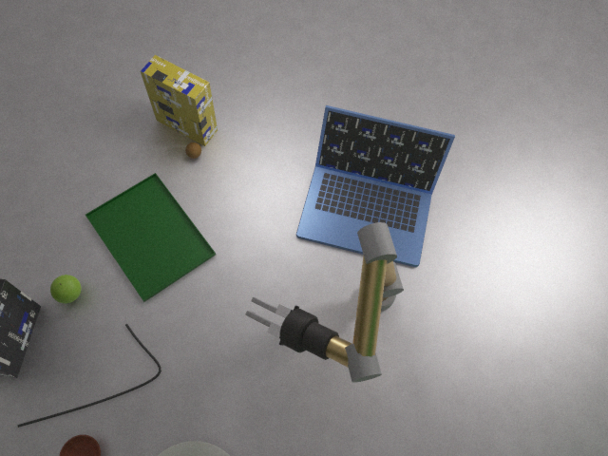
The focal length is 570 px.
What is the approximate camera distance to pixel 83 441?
1.225 meters

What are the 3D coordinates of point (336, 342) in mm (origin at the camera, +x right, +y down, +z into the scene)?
(64, 223, 1103)

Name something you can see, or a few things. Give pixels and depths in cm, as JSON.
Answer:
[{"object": "box", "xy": [180, 100], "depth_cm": 140.3}, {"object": "tray", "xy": [150, 237], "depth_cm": 143.3}, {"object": "laptop", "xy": [372, 181], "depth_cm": 151.4}]

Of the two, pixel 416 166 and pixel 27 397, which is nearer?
pixel 27 397

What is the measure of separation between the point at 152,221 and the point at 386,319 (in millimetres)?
638

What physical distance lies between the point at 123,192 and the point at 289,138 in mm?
466

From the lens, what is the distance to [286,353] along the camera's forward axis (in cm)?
132.9

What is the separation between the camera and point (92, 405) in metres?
1.260

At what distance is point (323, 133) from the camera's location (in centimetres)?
144.1

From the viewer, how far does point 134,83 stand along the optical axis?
1.631 m

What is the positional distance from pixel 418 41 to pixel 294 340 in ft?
3.516

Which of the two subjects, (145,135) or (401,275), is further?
(145,135)

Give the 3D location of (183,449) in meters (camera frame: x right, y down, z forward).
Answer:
(-0.258, 0.476, 1.217)

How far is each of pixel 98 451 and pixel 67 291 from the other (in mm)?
363

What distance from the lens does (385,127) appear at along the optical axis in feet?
4.549

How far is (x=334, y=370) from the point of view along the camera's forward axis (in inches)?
51.84

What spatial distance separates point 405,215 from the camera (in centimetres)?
147.6

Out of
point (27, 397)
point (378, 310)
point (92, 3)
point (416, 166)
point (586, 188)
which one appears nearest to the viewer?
point (378, 310)
